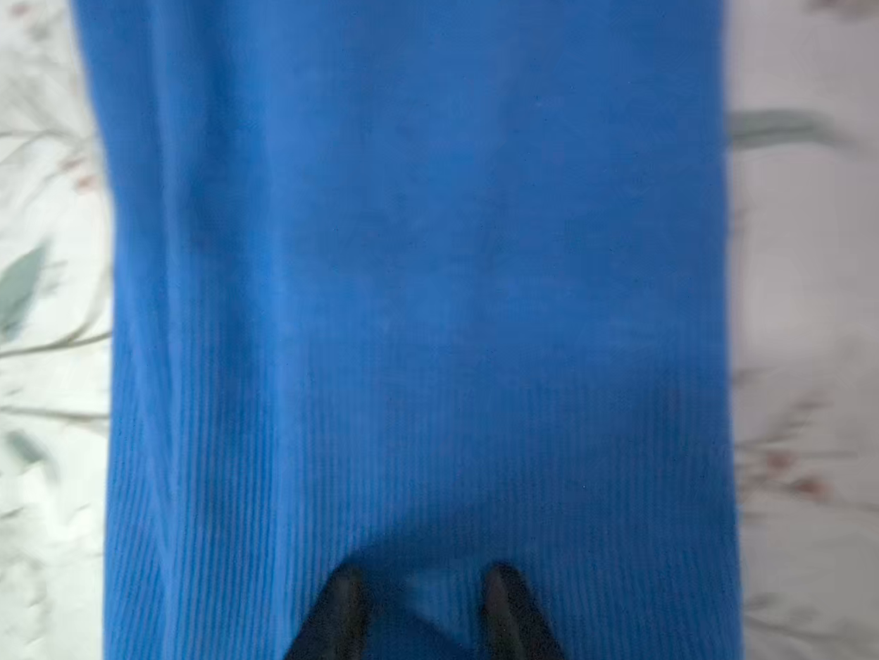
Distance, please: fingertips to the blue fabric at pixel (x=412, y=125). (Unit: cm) 8.9
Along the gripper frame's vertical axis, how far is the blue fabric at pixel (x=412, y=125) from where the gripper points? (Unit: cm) 7.9 up
